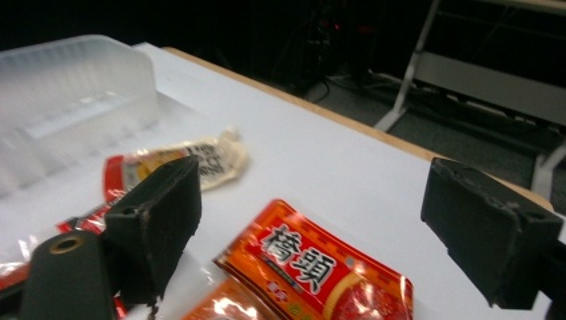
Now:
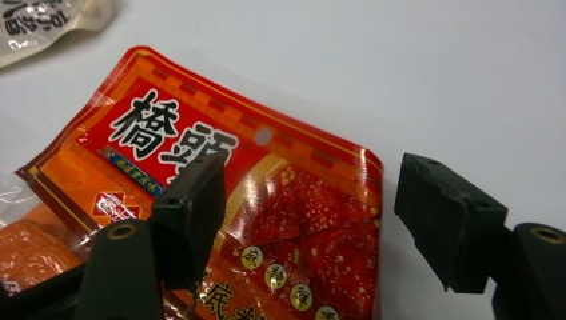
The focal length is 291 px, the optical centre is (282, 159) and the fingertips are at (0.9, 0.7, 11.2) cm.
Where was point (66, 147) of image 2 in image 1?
[239, 250]
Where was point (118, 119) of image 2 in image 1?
[265, 238]
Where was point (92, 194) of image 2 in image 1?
[263, 280]
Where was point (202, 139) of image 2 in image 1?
[314, 258]
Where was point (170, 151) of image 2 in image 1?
[297, 261]
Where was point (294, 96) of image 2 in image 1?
[356, 236]
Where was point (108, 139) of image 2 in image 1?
[261, 249]
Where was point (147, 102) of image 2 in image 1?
[282, 231]
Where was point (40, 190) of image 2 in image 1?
[233, 273]
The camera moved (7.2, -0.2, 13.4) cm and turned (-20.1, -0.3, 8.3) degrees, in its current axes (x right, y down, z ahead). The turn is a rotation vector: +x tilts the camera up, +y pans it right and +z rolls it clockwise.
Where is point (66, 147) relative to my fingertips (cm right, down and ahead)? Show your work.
Same point in image 1: (239, 250)
Lens distortion: small
With the camera's turn undone = (239, 250) rotated by (20.1, 0.3, -8.3) degrees = (248, 150)
Parallax in x = 248 − 66 = 182 px
Pixels from centre = 248 − 282 = -34 px
Depth = (focal length × move right − pixels from centre × move ahead) / parallax = (291 × 7.2 − (-34) × 13.4) / 182 = (2095.2 − (-455.6)) / 182 = 2550.8 / 182 = 14.0 cm
Right of the camera = (x − centre x) × depth / focal length = (66 − 282) × 14.0 / 291 = -10.4 cm
Down from the camera = (y − centre y) × depth / focal length = (147 − 159) × 14.0 / 291 = -0.6 cm
Offset = (right, down, depth) − fingertips = (-10.4, -0.6, 14.0) − (0.9, 0.7, 11.2) = (-11.3, -1.3, 2.8) cm
Between the fingers? no
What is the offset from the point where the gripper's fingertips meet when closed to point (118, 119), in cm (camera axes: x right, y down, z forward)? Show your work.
Same point in image 1: (265, 238)
Lens distortion: small
With the camera's turn undone = (265, 238) rotated by (20.1, 0.3, -8.3) degrees = (271, 136)
Parallax in x = 271 − 118 = 153 px
Pixels from centre = 271 − 282 = -11 px
Depth = (focal length × move right − pixels from centre × move ahead) / parallax = (291 × 7.2 − (-11) × 13.4) / 153 = (2095.2 − (-147.4)) / 153 = 2242.6 / 153 = 14.7 cm
Right of the camera = (x − centre x) × depth / focal length = (118 − 282) × 14.7 / 291 = -8.3 cm
Down from the camera = (y − centre y) × depth / focal length = (119 − 159) × 14.7 / 291 = -2.0 cm
Offset = (right, down, depth) − fingertips = (-8.3, -2.0, 14.7) − (0.9, 0.7, 11.2) = (-9.2, -2.7, 3.5) cm
Between the fingers? no
